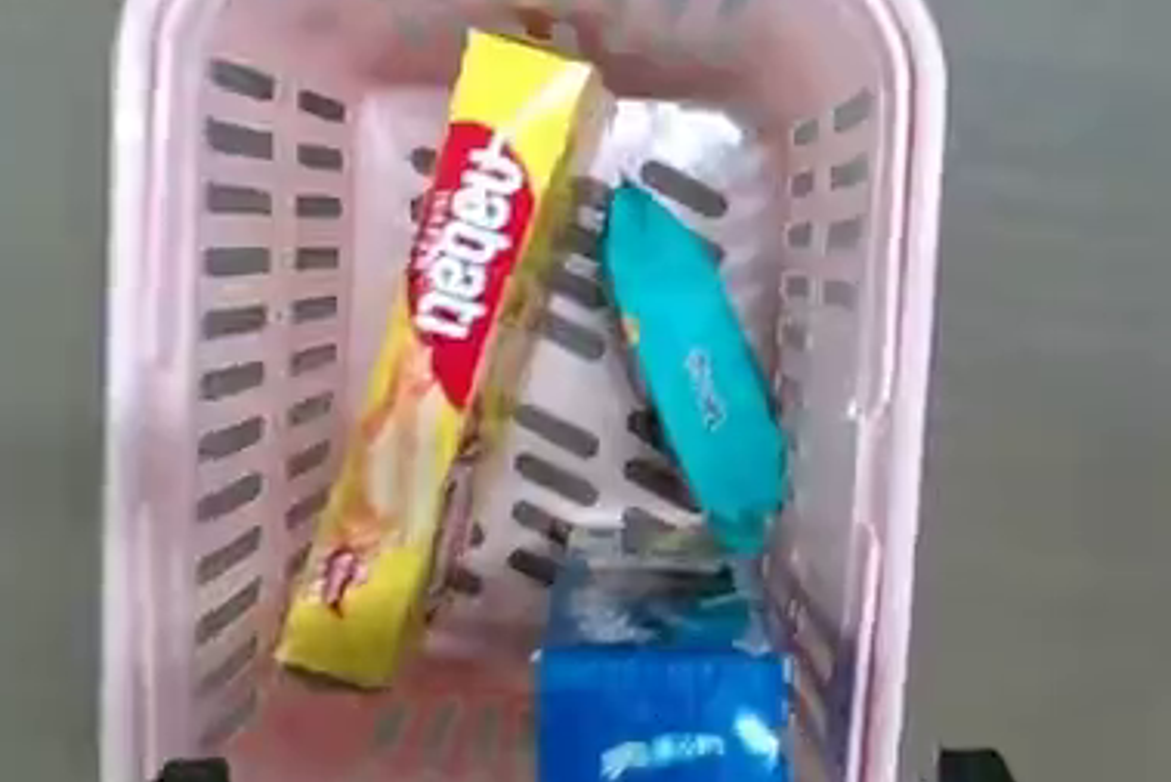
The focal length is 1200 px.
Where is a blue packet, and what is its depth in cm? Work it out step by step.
Location: (662, 678)
Edge pixels: (536, 715), (786, 715)
Size in the image = 786 - 536 = 250 px
True size: about 5.7 cm
Distance from the camera = focal length * true size / size in the image = 1200 * 5.7 / 250 = 27.4 cm
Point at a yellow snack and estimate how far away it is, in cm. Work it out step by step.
Location: (523, 119)
Edge pixels: (347, 680), (544, 51)
Size in the image = sqrt((544 - 347)^2 + (680 - 51)^2) = 659 px
True size: about 19.5 cm
Distance from the camera = focal length * true size / size in the image = 1200 * 19.5 / 659 = 35.5 cm
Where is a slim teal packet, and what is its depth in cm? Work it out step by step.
Location: (696, 366)
Edge pixels: (620, 185), (767, 533)
Size in the image = sqrt((767 - 620)^2 + (533 - 185)^2) = 378 px
True size: about 12.8 cm
Distance from the camera = focal length * true size / size in the image = 1200 * 12.8 / 378 = 40.6 cm
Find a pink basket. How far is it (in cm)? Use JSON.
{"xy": [298, 10], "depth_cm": 34.1}
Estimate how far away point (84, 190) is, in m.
0.434
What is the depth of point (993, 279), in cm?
44.4
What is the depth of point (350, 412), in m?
0.441
